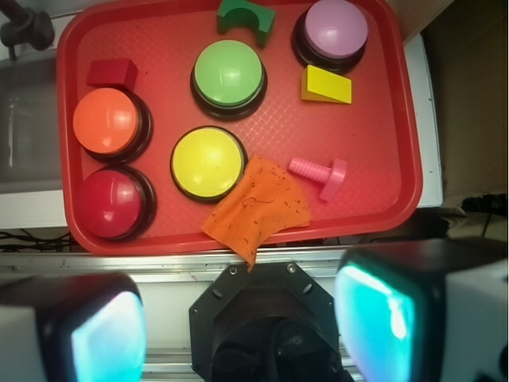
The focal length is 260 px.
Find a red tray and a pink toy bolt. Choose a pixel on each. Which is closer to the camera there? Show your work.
Red tray: at (370, 133), depth ≈ 31.7 cm
Pink toy bolt: at (331, 177), depth ≈ 28.7 cm
Compare the depths: 28.7 < 31.7
Answer: pink toy bolt
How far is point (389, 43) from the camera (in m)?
0.32
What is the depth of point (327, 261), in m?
0.29
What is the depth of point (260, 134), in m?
0.32
